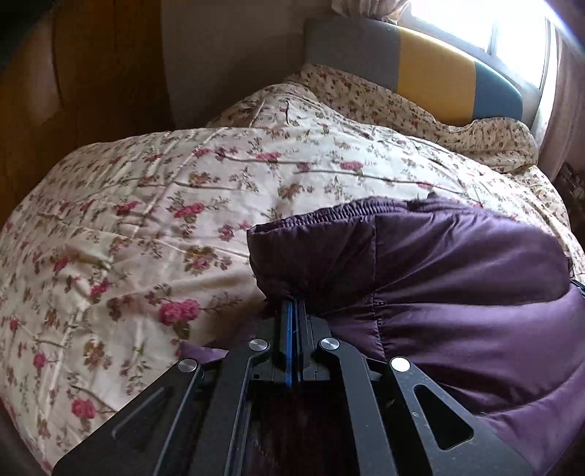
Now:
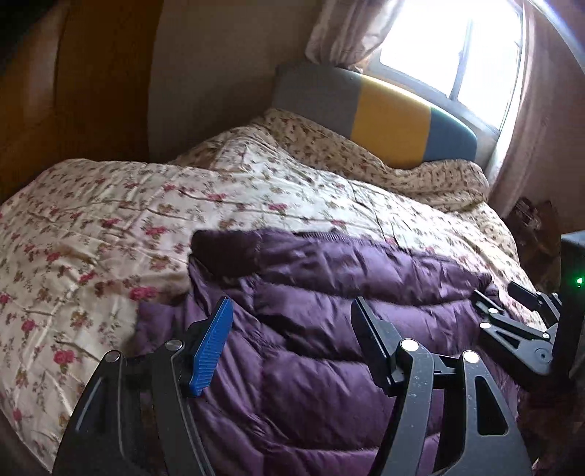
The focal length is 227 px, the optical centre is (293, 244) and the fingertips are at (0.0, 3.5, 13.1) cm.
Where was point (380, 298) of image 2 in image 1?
[531, 298]
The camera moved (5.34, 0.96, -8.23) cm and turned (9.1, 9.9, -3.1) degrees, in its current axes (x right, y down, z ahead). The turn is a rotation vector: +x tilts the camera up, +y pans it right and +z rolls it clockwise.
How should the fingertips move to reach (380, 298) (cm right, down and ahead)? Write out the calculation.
Match in image 1: (531, 298)
Lens distortion: too large to triangulate
Estimated depth ~ 18.1 cm
Right of the camera ~ 7.5 cm
Down from the camera ~ 4.7 cm
Offset = (right, down, depth) - fingertips = (7.5, 4.7, 18.1) - (0.0, 3.5, 13.1) = (7.5, 1.2, 5.0) cm
If I closed now, would that point be between the fingertips? no
